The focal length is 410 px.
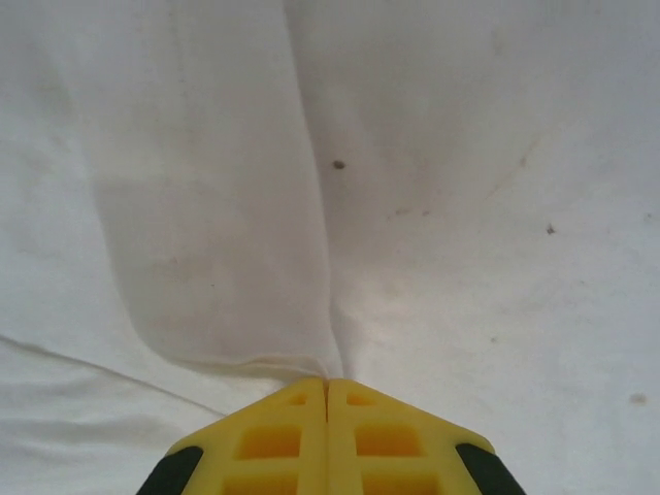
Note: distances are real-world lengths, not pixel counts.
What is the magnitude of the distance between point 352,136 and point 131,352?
8.9 cm

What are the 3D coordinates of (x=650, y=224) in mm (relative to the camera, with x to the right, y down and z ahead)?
(96, -7, 118)

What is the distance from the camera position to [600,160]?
107 millimetres

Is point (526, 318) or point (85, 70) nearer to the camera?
point (85, 70)

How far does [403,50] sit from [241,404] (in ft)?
0.38

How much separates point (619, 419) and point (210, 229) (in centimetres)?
17.4

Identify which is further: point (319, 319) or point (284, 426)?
point (319, 319)

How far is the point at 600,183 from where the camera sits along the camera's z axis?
110 mm

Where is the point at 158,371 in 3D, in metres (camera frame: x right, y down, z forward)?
(-0.051, 0.038, 0.125)

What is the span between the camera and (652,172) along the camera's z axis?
4.33 inches

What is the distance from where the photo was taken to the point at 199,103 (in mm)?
90

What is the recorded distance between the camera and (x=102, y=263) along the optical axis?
0.347ft

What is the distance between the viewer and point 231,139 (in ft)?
0.31

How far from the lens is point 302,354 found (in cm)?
12.6

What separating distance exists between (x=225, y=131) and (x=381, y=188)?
1.60 inches

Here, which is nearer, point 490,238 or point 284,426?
point 284,426

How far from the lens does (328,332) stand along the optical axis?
0.12m
